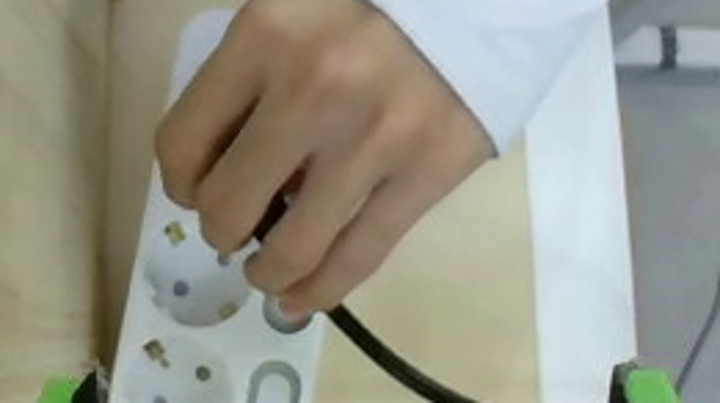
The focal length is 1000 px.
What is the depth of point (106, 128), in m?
0.388
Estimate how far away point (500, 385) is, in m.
0.367
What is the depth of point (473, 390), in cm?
36.7
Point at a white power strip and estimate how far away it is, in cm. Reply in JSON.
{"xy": [213, 376], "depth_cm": 32.9}
